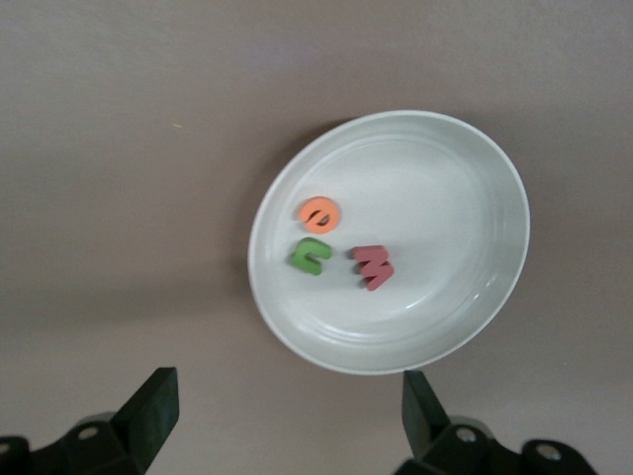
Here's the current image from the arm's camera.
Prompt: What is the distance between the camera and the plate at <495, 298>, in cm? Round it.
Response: Along the camera's viewing axis, the plate at <495, 298> is 29 cm out.

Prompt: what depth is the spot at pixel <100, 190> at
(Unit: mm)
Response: Measured from the camera, the spot at pixel <100, 190> is 249 mm away.

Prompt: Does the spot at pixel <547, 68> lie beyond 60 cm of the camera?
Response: no

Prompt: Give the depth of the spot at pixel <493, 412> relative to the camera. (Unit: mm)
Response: From the lens, the spot at pixel <493, 412> is about 367 mm away.

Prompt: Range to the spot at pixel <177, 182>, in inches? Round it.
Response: The spot at pixel <177, 182> lies at roughly 10 in from the camera.

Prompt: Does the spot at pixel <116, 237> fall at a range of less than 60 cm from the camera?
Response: yes

